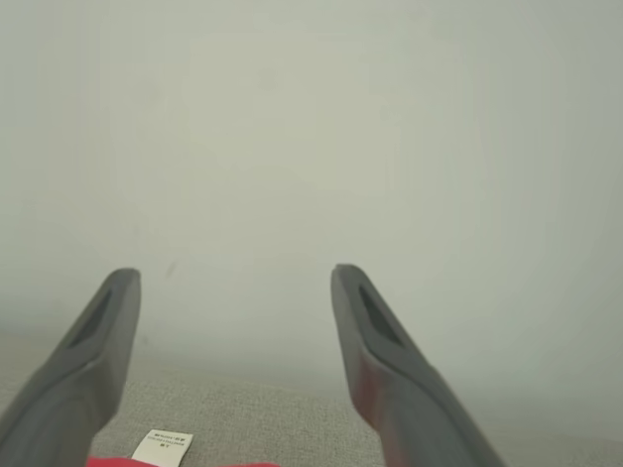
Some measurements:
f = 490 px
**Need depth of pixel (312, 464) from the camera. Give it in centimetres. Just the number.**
26.8

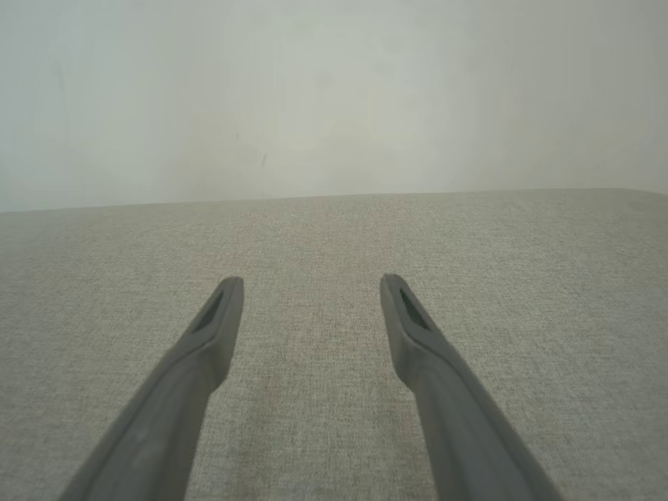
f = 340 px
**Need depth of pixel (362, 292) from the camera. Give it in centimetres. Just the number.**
19.9

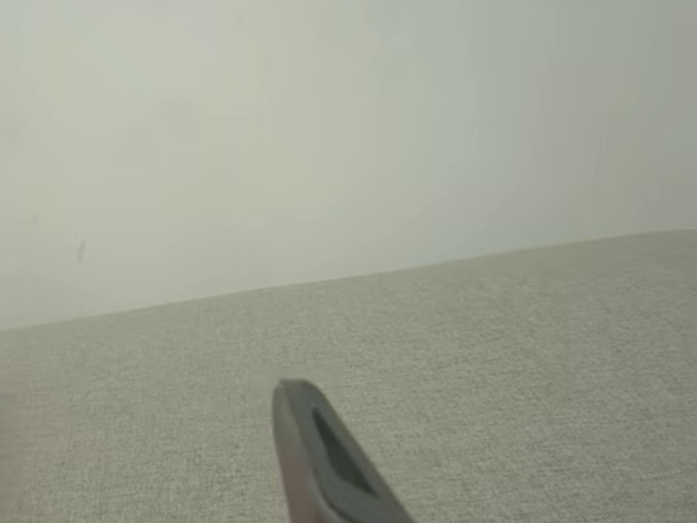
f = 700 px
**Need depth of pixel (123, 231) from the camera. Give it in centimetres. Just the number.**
61.1

